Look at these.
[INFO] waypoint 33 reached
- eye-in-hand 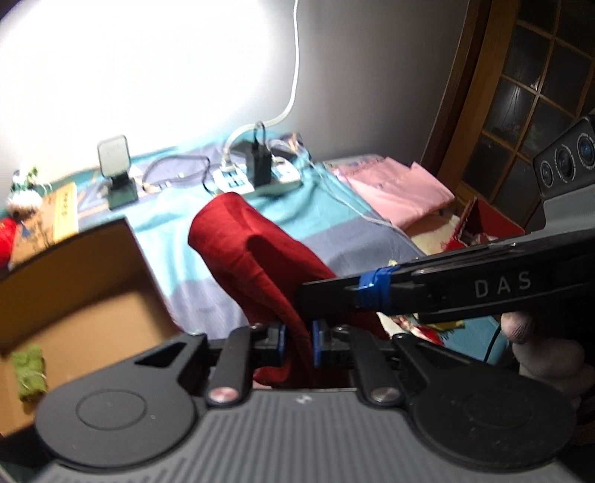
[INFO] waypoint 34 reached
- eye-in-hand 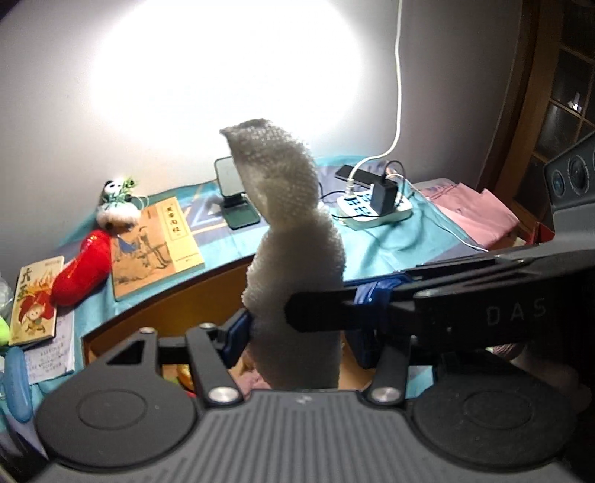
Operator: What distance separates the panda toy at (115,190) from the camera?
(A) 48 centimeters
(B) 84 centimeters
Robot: A
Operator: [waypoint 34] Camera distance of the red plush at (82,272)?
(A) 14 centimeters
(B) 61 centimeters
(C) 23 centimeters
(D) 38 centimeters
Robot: D
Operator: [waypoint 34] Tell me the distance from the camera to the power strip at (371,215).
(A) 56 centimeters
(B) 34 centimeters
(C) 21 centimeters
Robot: A
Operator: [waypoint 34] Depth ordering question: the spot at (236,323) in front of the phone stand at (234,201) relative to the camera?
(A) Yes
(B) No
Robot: A
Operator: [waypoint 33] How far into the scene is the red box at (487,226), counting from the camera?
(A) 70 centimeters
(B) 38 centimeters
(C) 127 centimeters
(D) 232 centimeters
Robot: A
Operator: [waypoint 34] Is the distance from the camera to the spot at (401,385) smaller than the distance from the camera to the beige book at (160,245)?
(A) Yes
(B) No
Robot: A
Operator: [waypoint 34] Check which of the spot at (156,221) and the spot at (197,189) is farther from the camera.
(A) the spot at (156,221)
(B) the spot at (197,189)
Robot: B
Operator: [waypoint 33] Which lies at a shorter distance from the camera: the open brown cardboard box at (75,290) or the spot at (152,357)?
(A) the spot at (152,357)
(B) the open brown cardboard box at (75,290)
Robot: A
